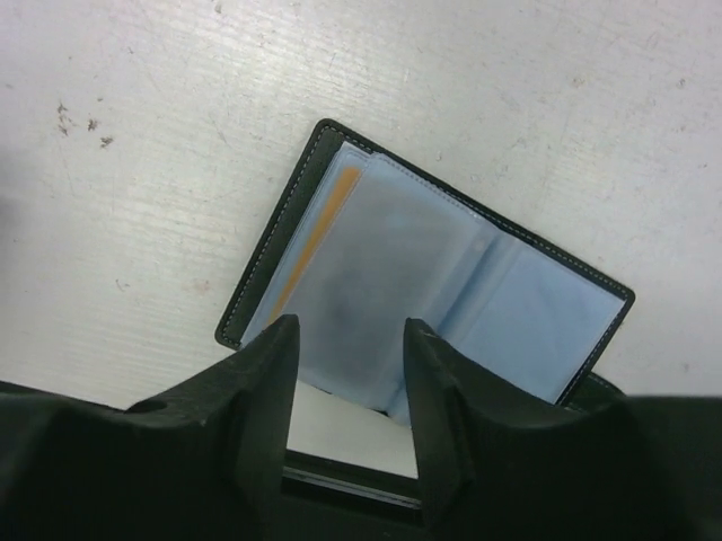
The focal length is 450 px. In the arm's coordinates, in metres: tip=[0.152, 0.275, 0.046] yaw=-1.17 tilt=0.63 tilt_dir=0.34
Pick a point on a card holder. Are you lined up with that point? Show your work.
Card holder: at (385, 247)
Where the gripper would land, going straight down: (348, 296)
Error right in the image ≈ 0.015 m
Error up in the image ≈ 0.020 m
Image right, in the arm's axes = (cos(yaw), sin(yaw)) = (cos(-1.17), sin(-1.17)) = (0.390, -0.921)
Image up, in the arm's axes = (-sin(yaw), cos(yaw)) = (0.921, 0.390)
Move = error right × image right + error up × image up = 0.015 × (0.390, -0.921) + 0.020 × (0.921, 0.390) = (0.024, -0.006) m
New position = tip + move = (0.152, 0.275) + (0.024, -0.006) = (0.176, 0.269) m
Distance to move = √(0.024² + (-0.006)²) = 0.025 m
Lined up (within 0.02 m)? 0.025 ≥ 0.02, so no
